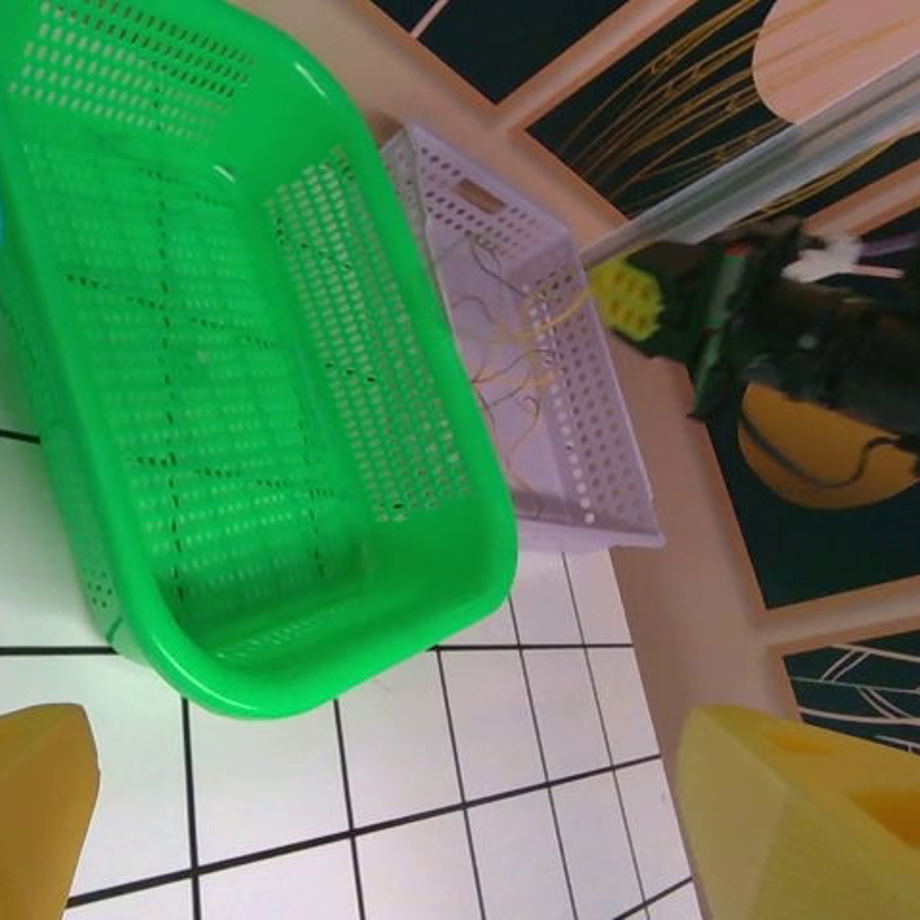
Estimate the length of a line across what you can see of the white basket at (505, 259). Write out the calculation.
True size ~ 34.3 cm
Edges: (465, 158), (603, 546)
Apparent size = sqrt((603 - 465)**2 + (546 - 158)**2) = 412 px
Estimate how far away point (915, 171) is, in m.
0.676
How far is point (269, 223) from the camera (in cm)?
52.4
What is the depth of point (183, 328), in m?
0.449
